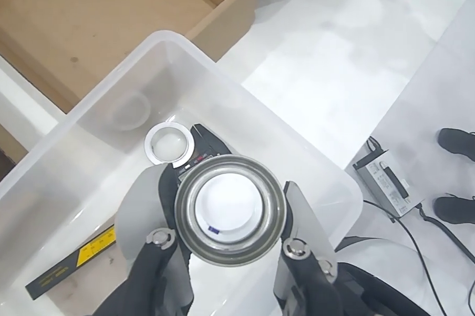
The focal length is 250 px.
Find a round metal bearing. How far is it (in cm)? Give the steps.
Location: (261, 240)
Edge pixels: (173, 209), (286, 211)
Size in the image = √((286 - 173)² + (211 - 209)²) = 113 px
Actual size ≈ 5.0 cm
Depth = focal length × actual size / size in the image = 250 × 5.0 / 113 = 11.1 cm
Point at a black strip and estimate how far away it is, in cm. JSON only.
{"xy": [72, 264], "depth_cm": 23.5}
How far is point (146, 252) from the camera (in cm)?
9.2
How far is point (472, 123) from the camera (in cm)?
110.9
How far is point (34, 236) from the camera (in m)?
0.224
